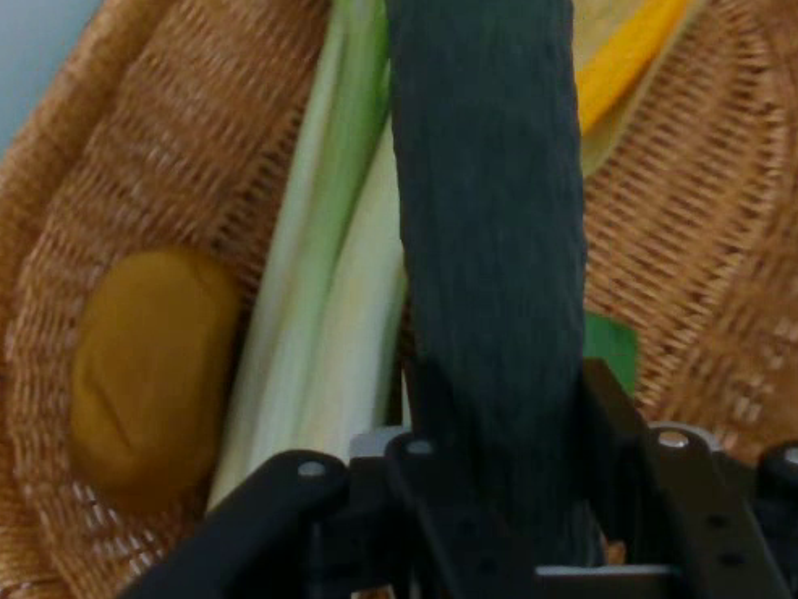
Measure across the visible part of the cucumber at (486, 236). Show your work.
Physical size ≈ 3.3 cm
Edges: (403, 241), (583, 231)
Size in pixels = √((583 − 403)² + (241 − 231)²) = 180 px
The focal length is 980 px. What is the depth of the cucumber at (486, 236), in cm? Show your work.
Depth = focal length × physical size ÷ size in pixels = 980 × 3.3 ÷ 180 = 18.0 cm
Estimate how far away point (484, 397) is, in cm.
17.9
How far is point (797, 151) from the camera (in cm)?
35.0
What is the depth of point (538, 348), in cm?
17.7
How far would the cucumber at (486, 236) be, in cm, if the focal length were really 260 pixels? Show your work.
Depth = focal length × physical size ÷ size in pixels = 260 × 3.3 ÷ 180 = 4.8 cm
